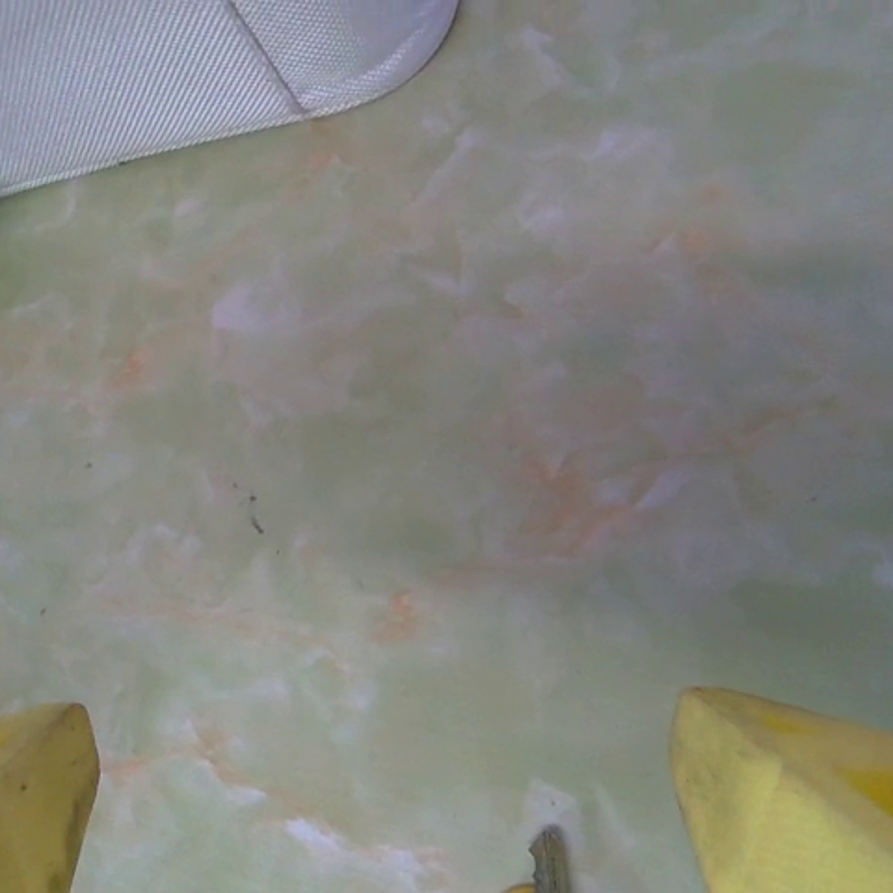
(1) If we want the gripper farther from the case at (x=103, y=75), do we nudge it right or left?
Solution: right
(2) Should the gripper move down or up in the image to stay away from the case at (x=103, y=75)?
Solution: down
